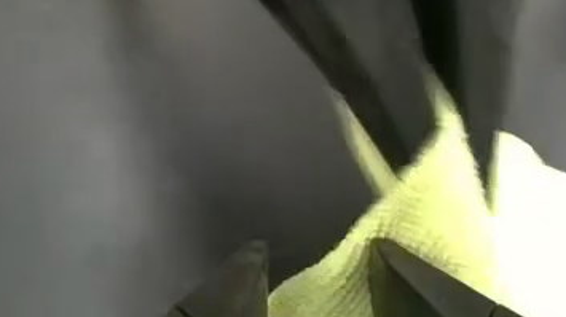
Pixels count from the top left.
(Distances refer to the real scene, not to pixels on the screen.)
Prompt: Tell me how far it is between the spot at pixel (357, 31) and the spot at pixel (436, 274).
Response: approximately 1.8 in

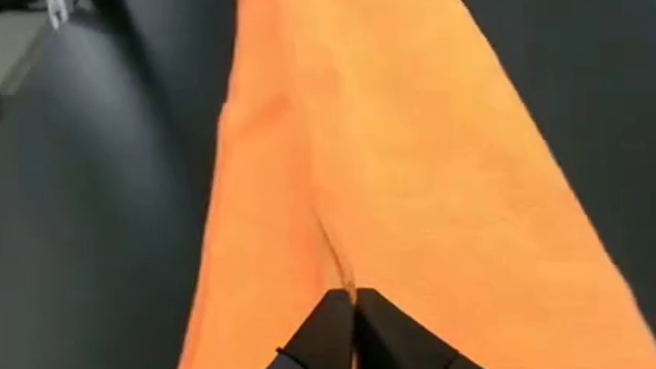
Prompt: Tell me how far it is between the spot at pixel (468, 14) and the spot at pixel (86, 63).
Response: approximately 12.8 in

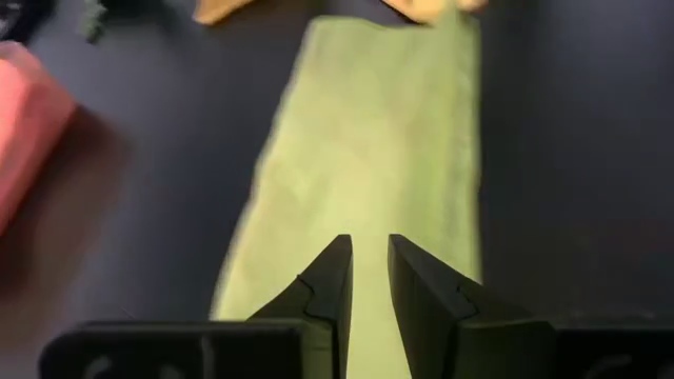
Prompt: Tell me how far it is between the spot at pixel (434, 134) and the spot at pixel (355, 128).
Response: approximately 2.2 in

